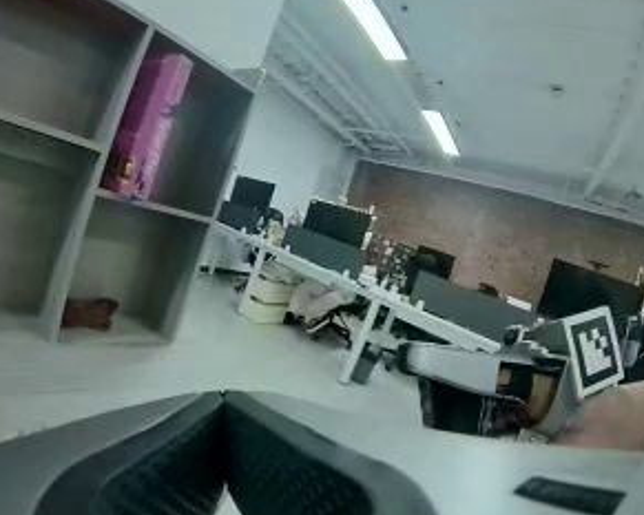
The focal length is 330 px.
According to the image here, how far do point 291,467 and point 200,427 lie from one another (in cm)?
2.8

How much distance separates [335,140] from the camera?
17.444ft

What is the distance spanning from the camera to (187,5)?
55.8 centimetres

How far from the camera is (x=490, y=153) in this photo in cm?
480.2

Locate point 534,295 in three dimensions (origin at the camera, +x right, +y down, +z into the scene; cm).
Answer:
(323.5, 61.1, 497.3)

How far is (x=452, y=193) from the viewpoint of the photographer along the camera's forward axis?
5511 millimetres

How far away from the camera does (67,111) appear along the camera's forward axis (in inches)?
17.89

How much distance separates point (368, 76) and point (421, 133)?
1544 mm

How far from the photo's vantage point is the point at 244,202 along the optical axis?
3.70 meters

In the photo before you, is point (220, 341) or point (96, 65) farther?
point (220, 341)

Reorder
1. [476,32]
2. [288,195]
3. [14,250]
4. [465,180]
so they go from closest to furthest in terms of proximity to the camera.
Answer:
[14,250]
[476,32]
[288,195]
[465,180]

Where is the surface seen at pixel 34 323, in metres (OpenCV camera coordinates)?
(-0.522, 0.143, 0.475)

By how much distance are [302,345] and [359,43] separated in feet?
10.00

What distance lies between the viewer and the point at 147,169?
0.48 m

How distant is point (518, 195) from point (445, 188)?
1156 millimetres

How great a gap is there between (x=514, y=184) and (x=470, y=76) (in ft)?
8.65

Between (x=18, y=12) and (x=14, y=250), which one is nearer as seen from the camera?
(x=18, y=12)

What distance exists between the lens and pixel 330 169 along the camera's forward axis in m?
5.46

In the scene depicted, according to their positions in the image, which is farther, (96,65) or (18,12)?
(96,65)

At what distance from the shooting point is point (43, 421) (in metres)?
0.31

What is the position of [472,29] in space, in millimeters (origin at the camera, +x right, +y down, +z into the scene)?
(1335, -1799, 2394)

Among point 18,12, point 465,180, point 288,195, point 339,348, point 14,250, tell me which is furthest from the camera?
point 465,180

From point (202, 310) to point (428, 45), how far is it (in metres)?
3.33
